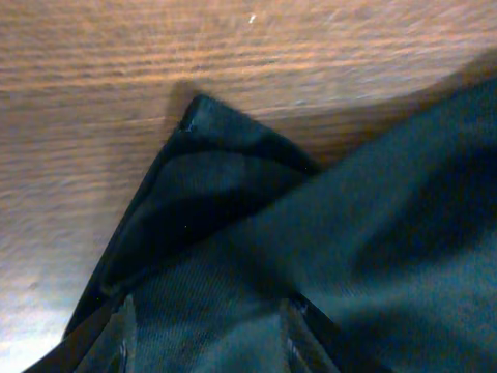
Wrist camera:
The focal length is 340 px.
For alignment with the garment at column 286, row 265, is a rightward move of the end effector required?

yes

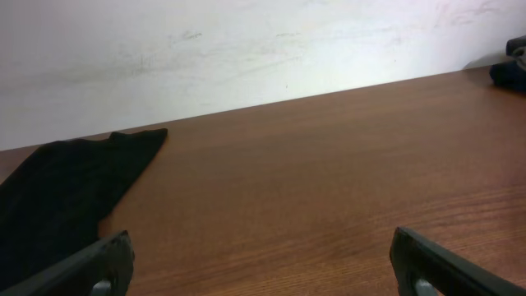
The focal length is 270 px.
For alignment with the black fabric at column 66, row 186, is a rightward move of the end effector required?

no

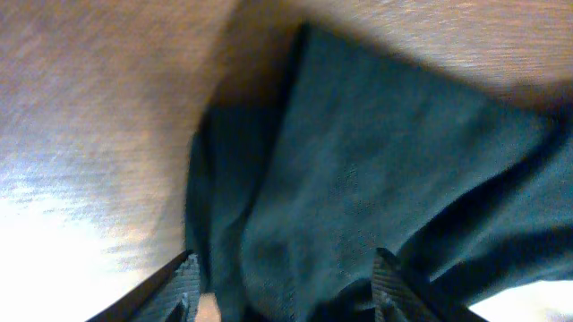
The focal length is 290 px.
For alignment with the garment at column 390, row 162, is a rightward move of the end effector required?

yes

